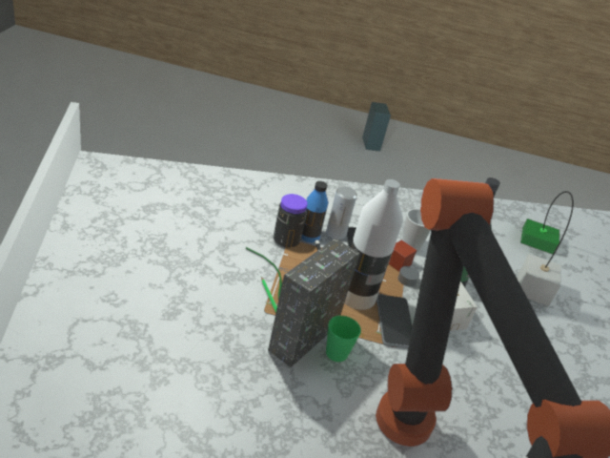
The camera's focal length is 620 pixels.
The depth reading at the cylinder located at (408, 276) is 1.48 metres.
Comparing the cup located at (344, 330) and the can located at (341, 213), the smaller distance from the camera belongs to the cup.
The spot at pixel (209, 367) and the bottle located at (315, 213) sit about 0.48 metres from each other.
